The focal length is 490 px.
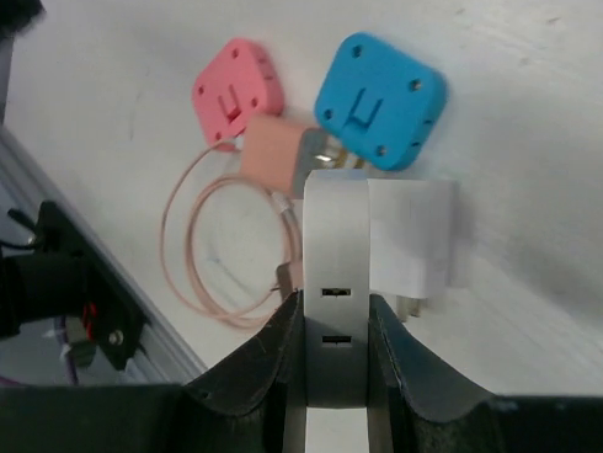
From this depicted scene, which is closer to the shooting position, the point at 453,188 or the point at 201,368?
the point at 453,188

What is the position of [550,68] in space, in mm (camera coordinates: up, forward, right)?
(68, 202, 108)

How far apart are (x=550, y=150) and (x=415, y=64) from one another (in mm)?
74

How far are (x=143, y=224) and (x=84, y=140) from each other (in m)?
0.12

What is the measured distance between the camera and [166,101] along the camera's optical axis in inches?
15.35

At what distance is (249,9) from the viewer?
322 mm

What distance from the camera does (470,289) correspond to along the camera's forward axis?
0.23 m

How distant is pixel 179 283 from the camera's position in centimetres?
40.0

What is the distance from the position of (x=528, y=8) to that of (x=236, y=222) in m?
0.22

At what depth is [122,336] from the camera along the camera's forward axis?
1.458ft

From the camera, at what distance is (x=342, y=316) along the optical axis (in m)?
0.12

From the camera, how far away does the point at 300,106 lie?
29.9 centimetres

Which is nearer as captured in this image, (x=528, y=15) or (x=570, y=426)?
(x=570, y=426)

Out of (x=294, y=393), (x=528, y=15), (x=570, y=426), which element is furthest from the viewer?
(x=528, y=15)

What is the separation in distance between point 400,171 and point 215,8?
0.612 feet

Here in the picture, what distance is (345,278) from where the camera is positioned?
120 mm

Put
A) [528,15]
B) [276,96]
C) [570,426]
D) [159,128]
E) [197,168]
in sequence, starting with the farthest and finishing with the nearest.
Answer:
[159,128], [197,168], [276,96], [528,15], [570,426]

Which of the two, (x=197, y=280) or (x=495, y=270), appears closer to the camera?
(x=495, y=270)

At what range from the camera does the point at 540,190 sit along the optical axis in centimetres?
20.9

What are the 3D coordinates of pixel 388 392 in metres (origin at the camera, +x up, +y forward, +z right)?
(-0.026, 0.074, 0.014)

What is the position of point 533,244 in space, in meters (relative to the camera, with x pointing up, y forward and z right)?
(-0.008, 0.212, 0.106)

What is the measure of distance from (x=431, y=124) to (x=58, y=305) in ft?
1.24

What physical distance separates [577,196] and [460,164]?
56 mm
